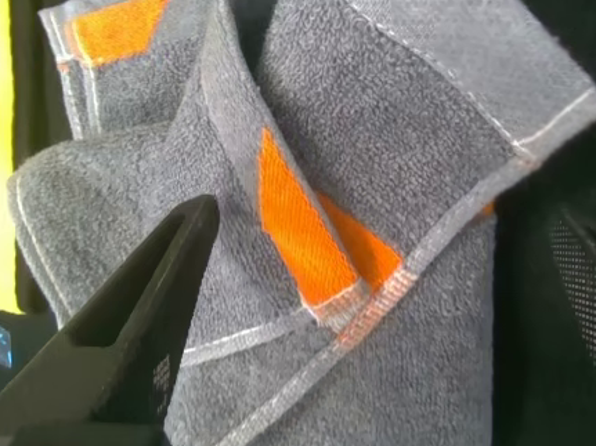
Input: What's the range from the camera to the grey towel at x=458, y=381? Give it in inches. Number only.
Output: 5.6
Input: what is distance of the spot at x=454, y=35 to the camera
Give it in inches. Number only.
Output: 4.5
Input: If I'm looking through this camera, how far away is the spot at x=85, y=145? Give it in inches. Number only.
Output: 7.0
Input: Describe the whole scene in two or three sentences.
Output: A rumpled grey cloth with a towel-like texture, pale stitched edges and bright orange patches fills most of the view. A dark gripper finger reaches in from the lower left. Dark material surrounds the cloth, and a strip of yellow runs along the left edge.
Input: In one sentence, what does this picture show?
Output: It shows a close-up of a crumpled grey towel with orange patches, with a dark gripper finger in front of it.
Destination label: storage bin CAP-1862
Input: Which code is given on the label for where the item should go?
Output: CAP-1862
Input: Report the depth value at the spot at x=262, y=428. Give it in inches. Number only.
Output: 5.8
